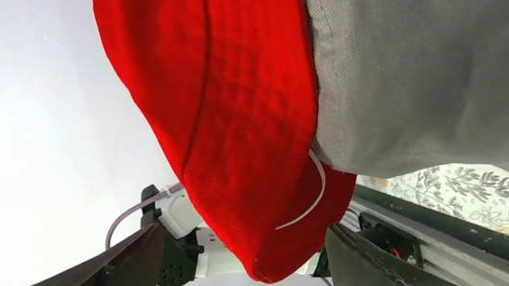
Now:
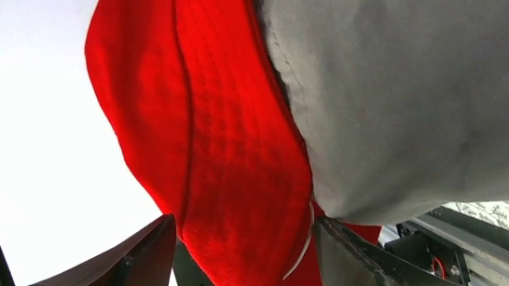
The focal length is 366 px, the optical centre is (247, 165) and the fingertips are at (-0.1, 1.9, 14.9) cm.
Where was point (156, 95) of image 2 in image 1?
[173, 37]
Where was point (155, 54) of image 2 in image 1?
out of view
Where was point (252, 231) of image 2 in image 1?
[253, 174]
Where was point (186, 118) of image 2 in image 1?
[202, 63]
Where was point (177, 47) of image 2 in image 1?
out of view
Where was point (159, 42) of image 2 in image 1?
out of view
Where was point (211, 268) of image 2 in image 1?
[209, 209]
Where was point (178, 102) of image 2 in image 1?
[196, 46]
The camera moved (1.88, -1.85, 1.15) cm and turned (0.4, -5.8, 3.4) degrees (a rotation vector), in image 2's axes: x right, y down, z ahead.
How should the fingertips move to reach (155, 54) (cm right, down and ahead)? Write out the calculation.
Match in image 1: out of view, so can't triangulate
Depth ≈ 13.5 cm
Right of the camera = (x - centre x) · depth / focal length = (155 - 247) · 13.5 / 366 = -3.4 cm
Down from the camera = (y - centre y) · depth / focal length = (54 - 165) · 13.5 / 366 = -4.1 cm
From the fingertips = (right, down, depth) - fingertips = (-3.4, -4.1, 13.5) - (-0.1, 1.9, 14.9) = (-3.3, -6.0, -1.4) cm
Between the fingers? no
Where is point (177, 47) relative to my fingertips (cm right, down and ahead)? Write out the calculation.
Match in image 1: out of view, so can't triangulate
Depth ≈ 13.0 cm
Right of the camera = (x - centre x) · depth / focal length = (177 - 247) · 13.0 / 366 = -2.5 cm
Down from the camera = (y - centre y) · depth / focal length = (47 - 165) · 13.0 / 366 = -4.2 cm
From the fingertips = (right, down, depth) - fingertips = (-2.5, -4.2, 13.0) - (-0.1, 1.9, 14.9) = (-2.4, -6.1, -1.9) cm
Between the fingers? no
